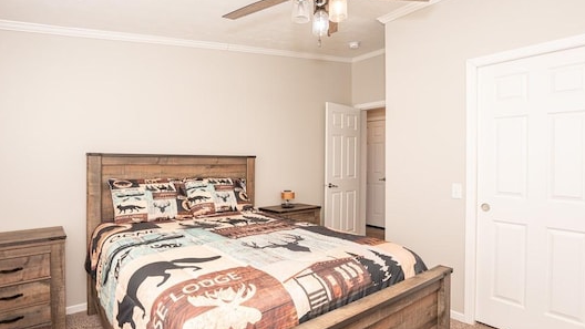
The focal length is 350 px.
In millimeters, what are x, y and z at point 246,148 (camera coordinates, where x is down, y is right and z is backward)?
(-176, -527, -3968)

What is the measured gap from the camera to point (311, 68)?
14.6 ft

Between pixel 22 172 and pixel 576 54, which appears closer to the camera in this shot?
pixel 576 54

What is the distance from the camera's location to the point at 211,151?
374 cm

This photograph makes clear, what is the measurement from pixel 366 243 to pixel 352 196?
253 centimetres

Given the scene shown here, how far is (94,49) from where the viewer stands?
316 cm

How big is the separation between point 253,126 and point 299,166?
0.79m

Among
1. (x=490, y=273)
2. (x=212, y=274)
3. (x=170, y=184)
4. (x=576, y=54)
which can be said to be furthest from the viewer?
(x=170, y=184)

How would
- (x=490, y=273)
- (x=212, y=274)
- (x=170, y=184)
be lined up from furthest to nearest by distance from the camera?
1. (x=170, y=184)
2. (x=490, y=273)
3. (x=212, y=274)

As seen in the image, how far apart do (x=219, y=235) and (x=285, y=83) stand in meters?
2.42

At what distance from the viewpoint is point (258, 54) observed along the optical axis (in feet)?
13.3

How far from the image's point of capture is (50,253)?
2484mm

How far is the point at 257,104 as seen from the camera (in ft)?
13.3

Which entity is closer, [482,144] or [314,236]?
[314,236]

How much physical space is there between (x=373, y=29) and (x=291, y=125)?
143cm

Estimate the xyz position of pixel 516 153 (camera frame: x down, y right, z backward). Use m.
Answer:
(-0.08, 1.60, -2.56)

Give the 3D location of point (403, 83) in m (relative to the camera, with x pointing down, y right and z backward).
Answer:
(-0.73, 1.00, -3.21)

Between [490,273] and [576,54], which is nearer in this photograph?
[576,54]

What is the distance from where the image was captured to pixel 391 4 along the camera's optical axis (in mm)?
2995

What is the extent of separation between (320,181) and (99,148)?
8.45ft

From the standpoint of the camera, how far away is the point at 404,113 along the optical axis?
10.5 ft

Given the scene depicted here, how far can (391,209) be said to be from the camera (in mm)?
3303

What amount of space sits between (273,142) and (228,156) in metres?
0.63
